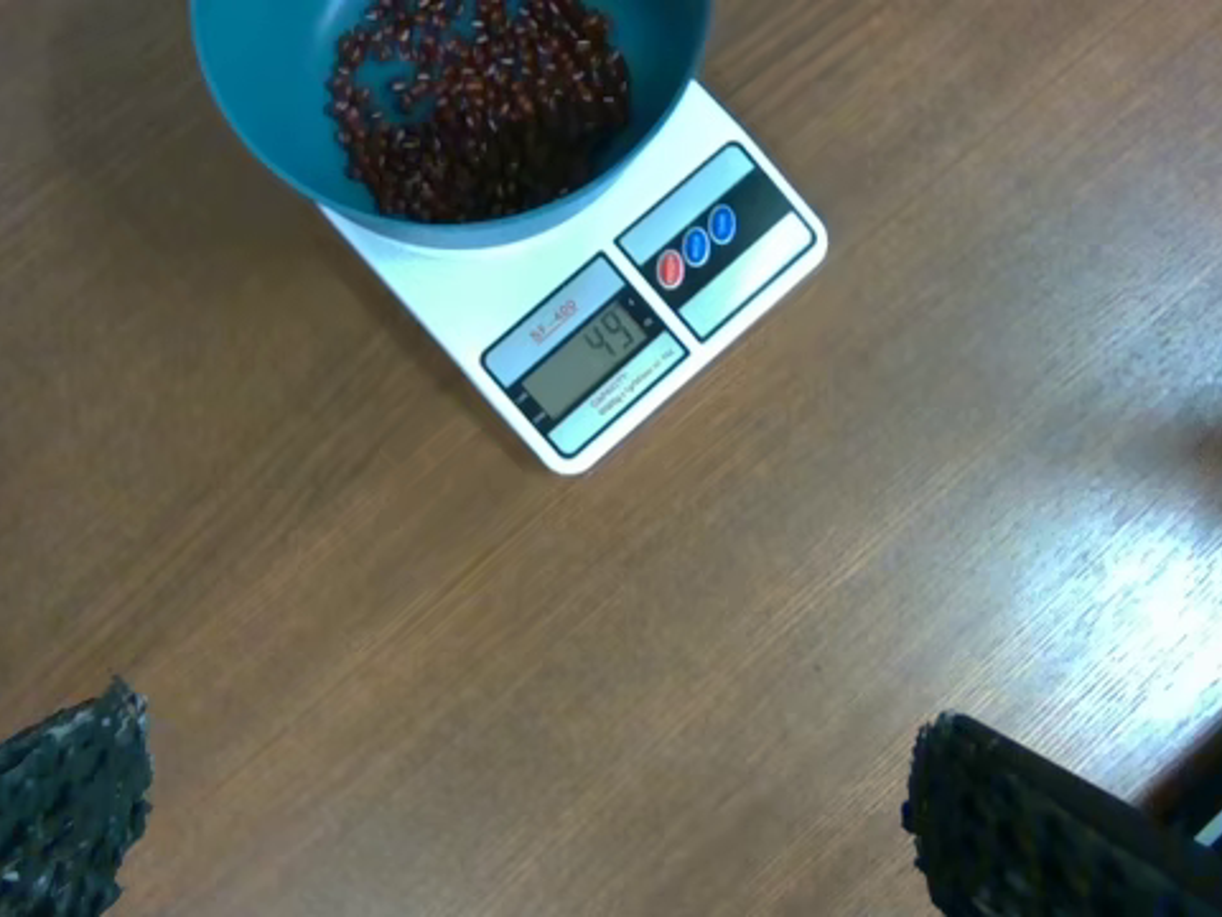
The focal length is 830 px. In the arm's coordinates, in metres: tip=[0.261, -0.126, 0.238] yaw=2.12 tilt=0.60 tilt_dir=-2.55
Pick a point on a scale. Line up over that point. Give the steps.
Scale: at (584, 317)
Going straight down, the gripper lands at: (558, 626)
Error right in the image ≈ 0.009 m
Error up in the image ≈ 0.124 m
Image right, in the arm's axes = (cos(yaw), sin(yaw)) = (cos(2.12), sin(2.12)) = (-0.522, 0.853)
Image up, in the arm's axes = (-sin(yaw), cos(yaw)) = (-0.853, -0.522)
Move = error right × image right + error up × image up = 0.009 × (-0.522, 0.853) + 0.124 × (-0.853, -0.522) = (-0.110, -0.057) m
New position = tip + move = (0.261, -0.126) + (-0.110, -0.057) = (0.151, -0.183) m
Distance to move = √((-0.110)² + (-0.057)²) = 0.124 m
Lined up to begin with (within 0.02 m)? 0.124 ≥ 0.02, so no
